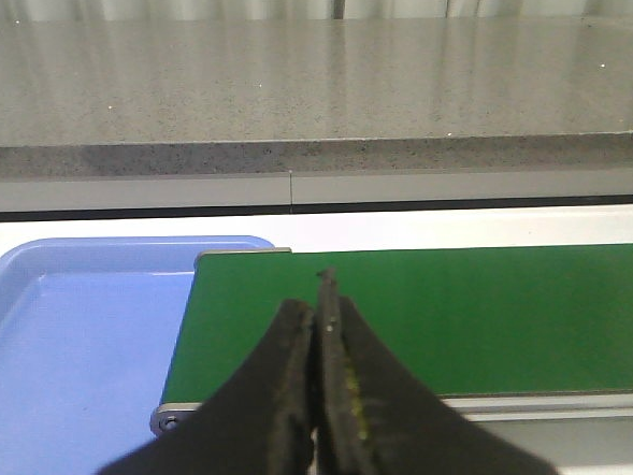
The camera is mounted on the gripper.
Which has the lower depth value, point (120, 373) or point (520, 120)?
point (120, 373)
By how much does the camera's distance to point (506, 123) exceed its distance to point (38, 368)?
0.169 metres
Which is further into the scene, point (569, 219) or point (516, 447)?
point (569, 219)
